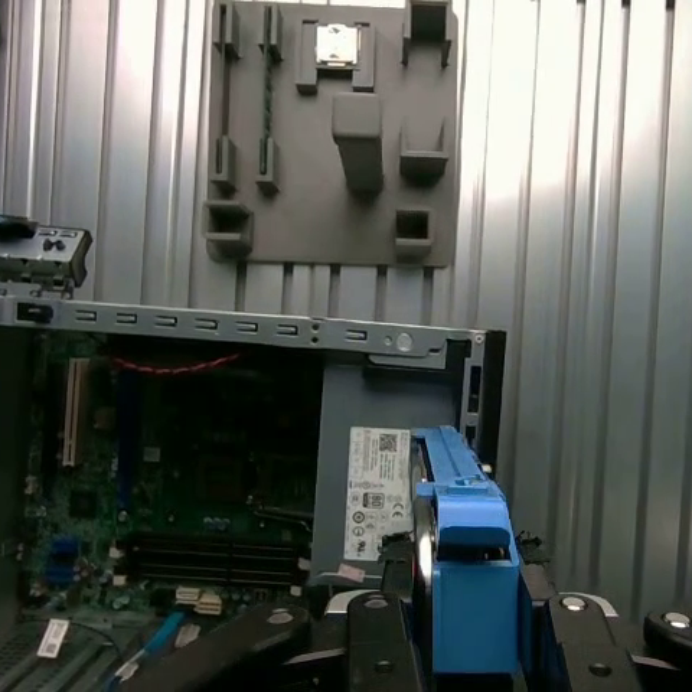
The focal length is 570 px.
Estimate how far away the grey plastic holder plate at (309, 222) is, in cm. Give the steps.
True size ~ 20.4 cm
Edge pixels: (209, 130), (456, 138)
Size in pixels = sqrt((456 - 209)**2 + (138 - 130)**2) = 247 px
Distance = focal length * true size / size in pixels = 570 * 20.4 / 247 = 47.1 cm
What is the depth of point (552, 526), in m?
0.49
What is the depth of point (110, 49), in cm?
47.7
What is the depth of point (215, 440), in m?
0.46
